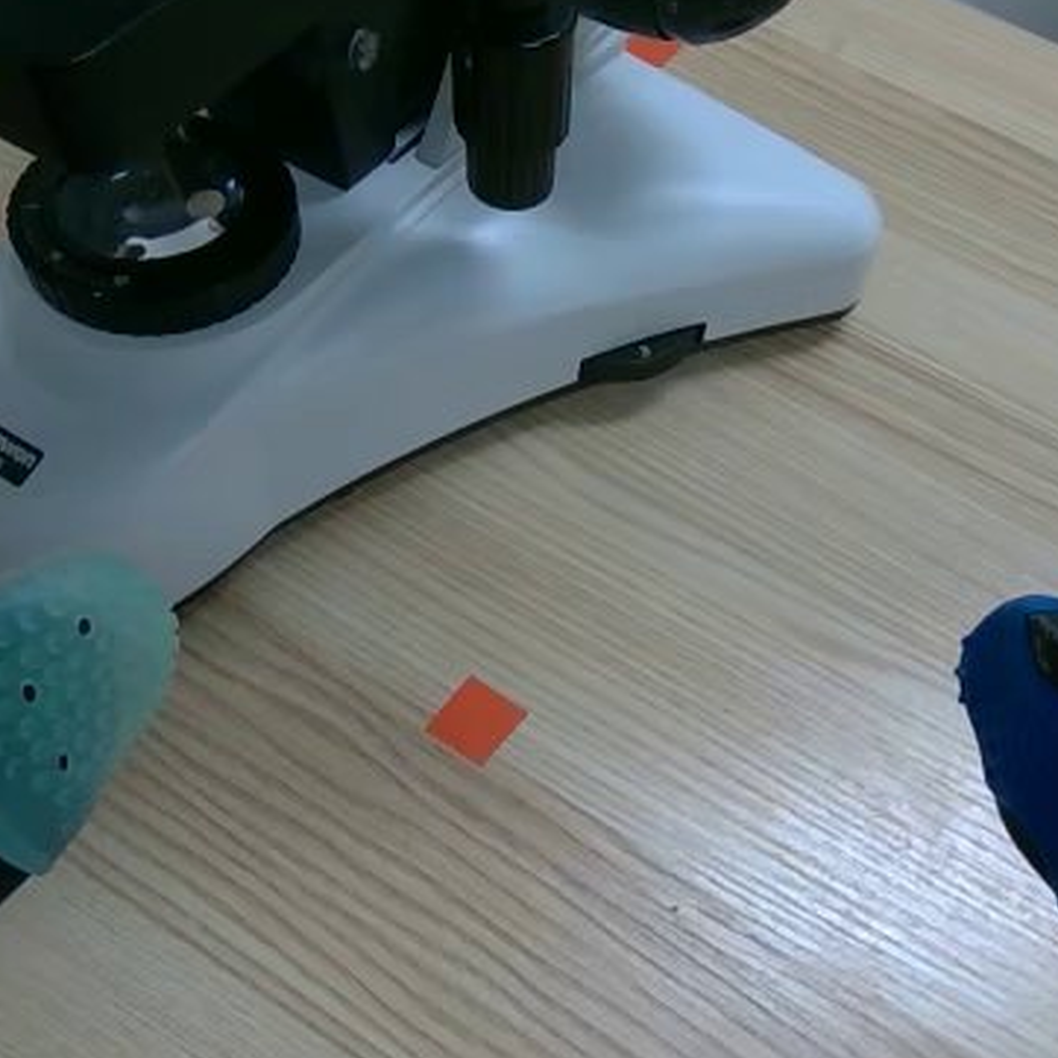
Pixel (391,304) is 6 centimetres above the table.
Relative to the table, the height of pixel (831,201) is 5 centimetres.
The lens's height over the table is 28 centimetres.
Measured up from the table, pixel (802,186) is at 5 centimetres.
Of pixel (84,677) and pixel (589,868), pixel (589,868) is lower.
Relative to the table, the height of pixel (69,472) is 6 centimetres.
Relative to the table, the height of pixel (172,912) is 0 centimetres.
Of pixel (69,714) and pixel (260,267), pixel (69,714) is higher.
